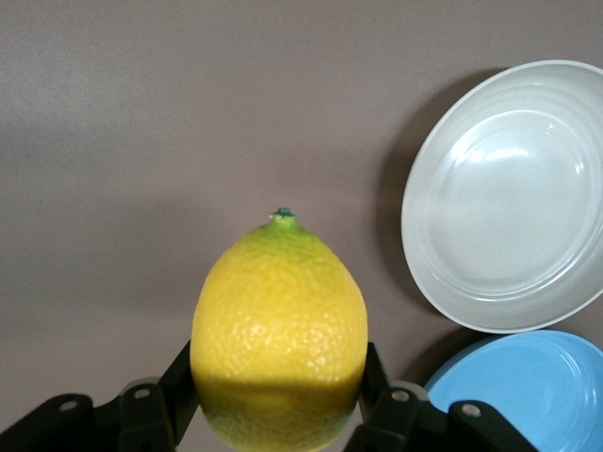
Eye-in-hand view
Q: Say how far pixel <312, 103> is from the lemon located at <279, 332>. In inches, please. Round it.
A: around 7 in
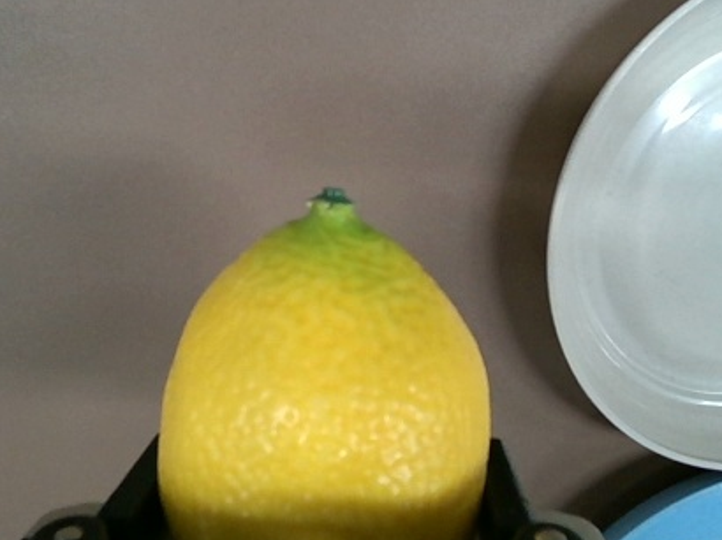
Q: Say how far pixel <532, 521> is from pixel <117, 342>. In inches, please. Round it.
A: around 7 in
